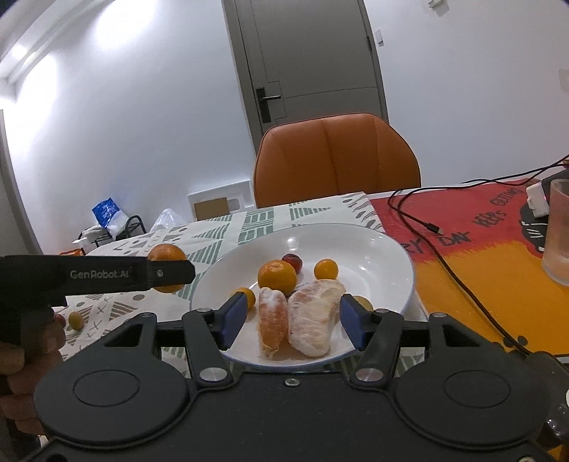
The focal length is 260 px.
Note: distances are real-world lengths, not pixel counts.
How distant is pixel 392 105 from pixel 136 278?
1.675 m

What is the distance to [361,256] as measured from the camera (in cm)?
27.3

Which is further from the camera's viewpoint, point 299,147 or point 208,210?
point 208,210

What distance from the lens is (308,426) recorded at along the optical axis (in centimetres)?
4.1

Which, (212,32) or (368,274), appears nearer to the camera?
(368,274)

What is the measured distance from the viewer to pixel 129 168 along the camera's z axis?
1662 millimetres

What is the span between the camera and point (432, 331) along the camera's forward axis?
0.240 feet

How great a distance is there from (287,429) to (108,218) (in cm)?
212.3

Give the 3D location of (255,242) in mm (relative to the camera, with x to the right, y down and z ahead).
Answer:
(-44, 10, 320)

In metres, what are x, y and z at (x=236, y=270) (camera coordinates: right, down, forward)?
(-0.063, 0.040, 0.291)

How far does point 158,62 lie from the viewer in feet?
4.428

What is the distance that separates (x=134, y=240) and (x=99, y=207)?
1.516 metres

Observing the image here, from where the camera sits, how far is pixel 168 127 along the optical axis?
155.8 cm

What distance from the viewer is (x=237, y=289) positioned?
0.271m

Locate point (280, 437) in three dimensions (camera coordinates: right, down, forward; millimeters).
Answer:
(-2, 38, 39)

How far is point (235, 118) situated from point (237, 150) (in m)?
0.213

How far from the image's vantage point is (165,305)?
286 millimetres

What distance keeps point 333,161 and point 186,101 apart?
1276 mm

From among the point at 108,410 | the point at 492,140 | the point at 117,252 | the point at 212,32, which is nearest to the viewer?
the point at 108,410

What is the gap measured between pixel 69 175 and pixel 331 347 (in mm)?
2508

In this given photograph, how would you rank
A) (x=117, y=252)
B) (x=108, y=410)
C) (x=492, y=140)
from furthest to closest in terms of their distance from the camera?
(x=492, y=140) > (x=117, y=252) > (x=108, y=410)

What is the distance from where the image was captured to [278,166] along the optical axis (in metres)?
0.707

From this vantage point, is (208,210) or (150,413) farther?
(208,210)
